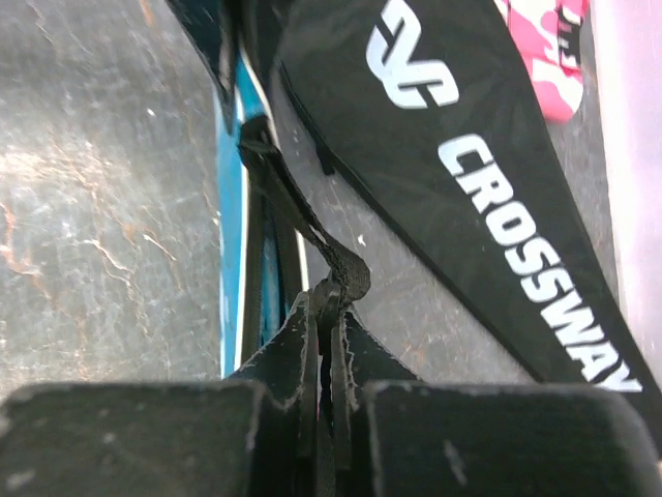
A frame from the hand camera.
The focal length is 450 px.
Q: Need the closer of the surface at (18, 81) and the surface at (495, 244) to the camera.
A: The surface at (18, 81)
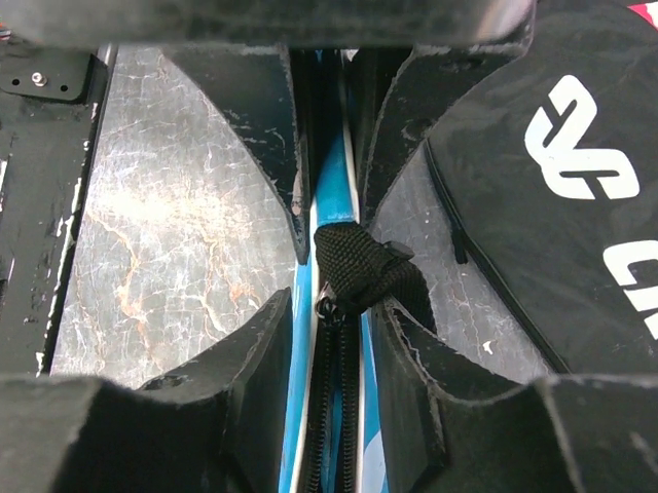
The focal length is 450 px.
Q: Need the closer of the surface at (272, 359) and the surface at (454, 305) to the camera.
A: The surface at (272, 359)
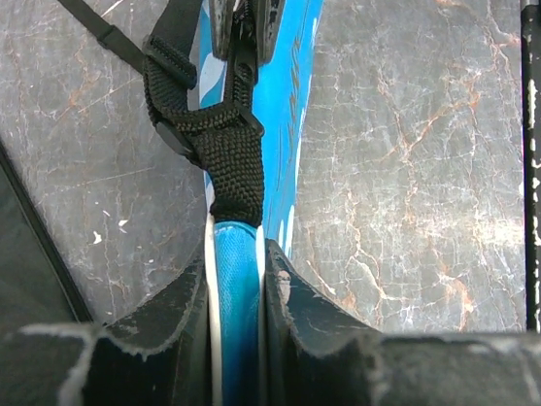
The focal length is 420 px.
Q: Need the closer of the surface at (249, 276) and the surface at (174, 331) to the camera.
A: The surface at (174, 331)
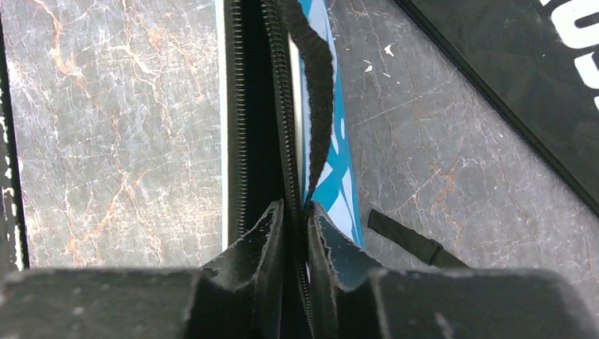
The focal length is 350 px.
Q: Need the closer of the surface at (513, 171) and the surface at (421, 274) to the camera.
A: The surface at (421, 274)
